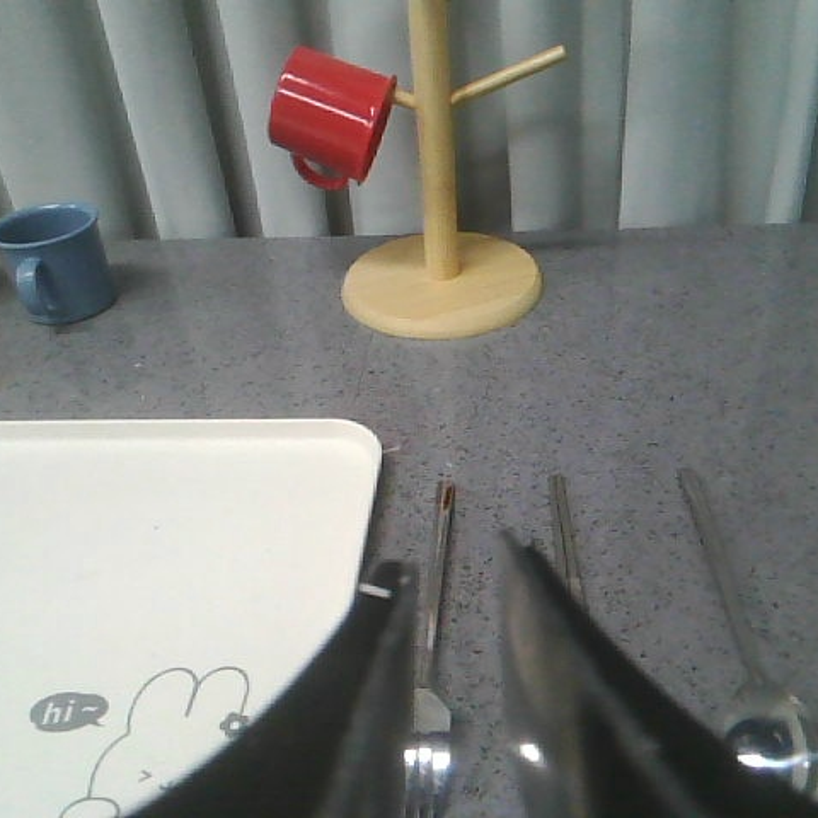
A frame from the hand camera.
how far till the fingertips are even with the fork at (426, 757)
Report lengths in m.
Roughly 0.154 m
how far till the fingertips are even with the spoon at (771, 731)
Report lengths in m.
Roughly 0.162 m
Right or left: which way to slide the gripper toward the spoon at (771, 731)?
Right
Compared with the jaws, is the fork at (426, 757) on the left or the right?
Left
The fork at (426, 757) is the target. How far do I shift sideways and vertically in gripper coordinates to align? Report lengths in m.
Left: 0.012 m / down: 0.173 m
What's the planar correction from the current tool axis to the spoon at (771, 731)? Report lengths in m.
Right: 0.121 m / down: 0.167 m
